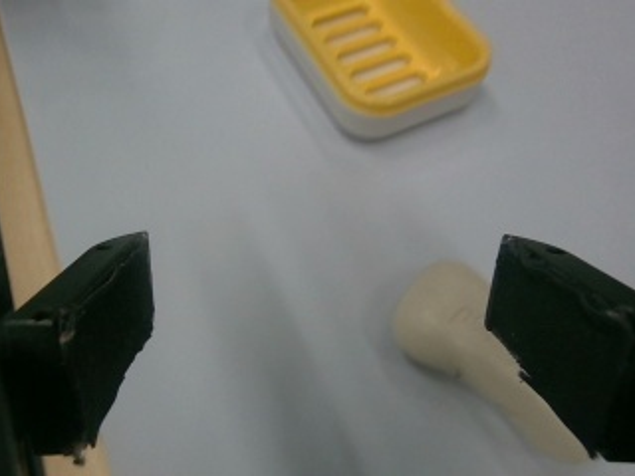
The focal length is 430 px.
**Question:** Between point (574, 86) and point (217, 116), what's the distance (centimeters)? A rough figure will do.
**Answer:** 23 centimeters

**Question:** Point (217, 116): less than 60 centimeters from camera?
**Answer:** yes

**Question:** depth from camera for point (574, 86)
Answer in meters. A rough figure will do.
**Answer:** 0.30 meters

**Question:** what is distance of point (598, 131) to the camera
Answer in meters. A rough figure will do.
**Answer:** 0.28 meters

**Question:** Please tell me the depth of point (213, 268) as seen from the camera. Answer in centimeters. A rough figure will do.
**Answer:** 22 centimeters

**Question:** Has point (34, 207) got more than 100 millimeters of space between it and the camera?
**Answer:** yes

